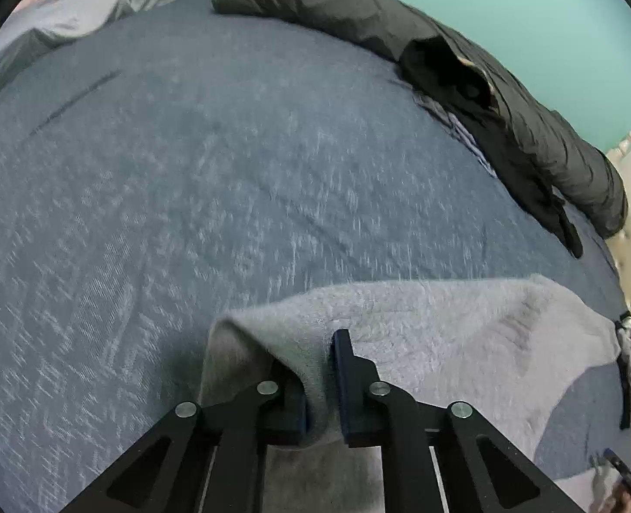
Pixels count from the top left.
Q1. How far is the spot at (x=216, y=177) from the spot at (x=459, y=170)? Give it in mm.
A1. 347 millimeters

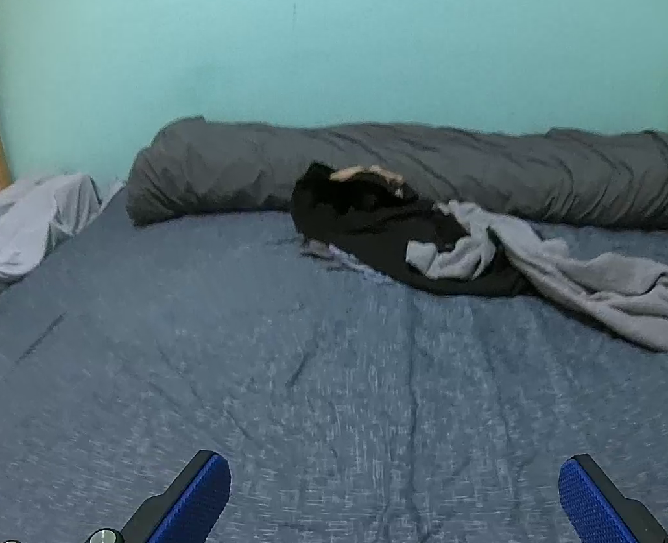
Q2. How far is the spot at (x=399, y=268) from the spot at (x=362, y=503)? Give it in mm.
A2. 453 millimeters

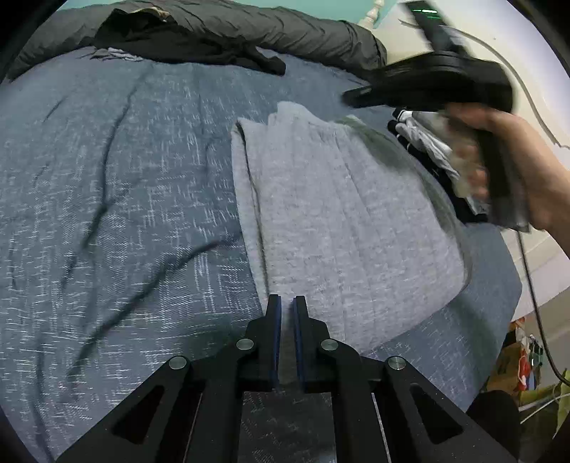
Q3. How far is the spot at (x=392, y=133) from the spot at (x=229, y=130)? Give it in mm.
A3. 504 millimeters

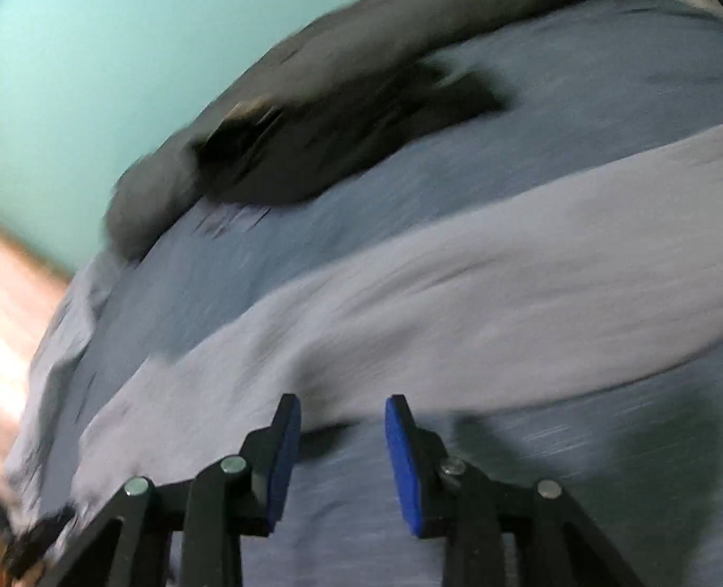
Q4. How far is the spot at (x=315, y=485) from the spot at (x=95, y=477)? Give it in mm.
A4. 400 millimeters

